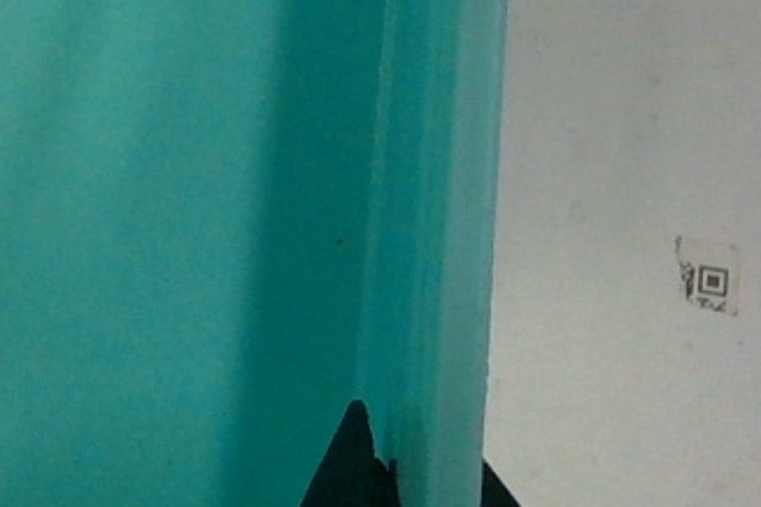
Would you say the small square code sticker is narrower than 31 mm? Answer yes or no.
Yes

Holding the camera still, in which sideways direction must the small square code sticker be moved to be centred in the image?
Left

